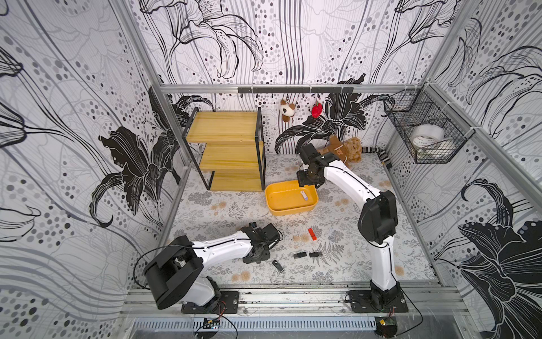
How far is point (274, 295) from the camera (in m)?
0.78
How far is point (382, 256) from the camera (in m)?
0.59
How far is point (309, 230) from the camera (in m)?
0.93
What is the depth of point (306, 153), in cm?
76.4
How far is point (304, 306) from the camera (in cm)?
74.6
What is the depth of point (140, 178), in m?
0.84
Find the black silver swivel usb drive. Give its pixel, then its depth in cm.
(279, 268), 82.8 cm
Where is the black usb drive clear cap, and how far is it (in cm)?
(295, 256), 86.1 cm
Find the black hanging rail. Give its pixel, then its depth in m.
(344, 90), 0.928 m
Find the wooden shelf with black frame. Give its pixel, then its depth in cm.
(234, 141), 80.7 cm
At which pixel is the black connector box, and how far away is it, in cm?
(386, 326), 72.6 cm
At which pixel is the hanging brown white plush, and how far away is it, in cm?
(287, 110), 96.3 cm
